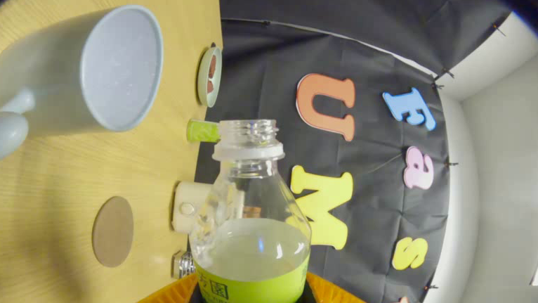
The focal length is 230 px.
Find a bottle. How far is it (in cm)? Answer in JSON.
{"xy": [251, 230], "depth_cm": 9.6}
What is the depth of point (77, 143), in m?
0.189
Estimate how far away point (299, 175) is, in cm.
83.3
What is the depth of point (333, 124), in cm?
85.9
